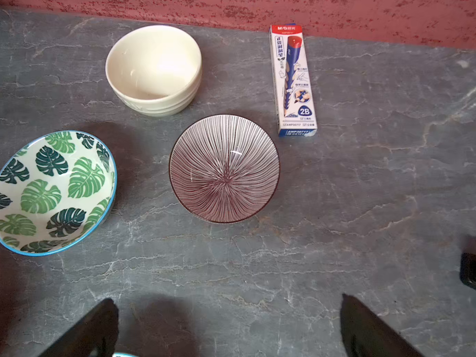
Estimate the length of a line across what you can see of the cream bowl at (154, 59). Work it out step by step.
Physical span ≈ 11.8 cm
Opposite edges: (153, 25), (153, 116)
Apparent span = 116 − 25 = 91 px
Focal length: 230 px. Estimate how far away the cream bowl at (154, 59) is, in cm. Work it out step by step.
Distance from the camera = focal length × physical span ÷ apparent span = 230 × 11.8 ÷ 91 = 29.8 cm
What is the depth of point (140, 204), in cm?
28.3
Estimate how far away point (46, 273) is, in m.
0.253
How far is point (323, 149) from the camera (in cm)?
30.7
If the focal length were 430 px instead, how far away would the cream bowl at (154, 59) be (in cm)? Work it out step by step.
Distance from the camera = focal length × physical span ÷ apparent span = 430 × 11.8 ÷ 91 = 55.8 cm
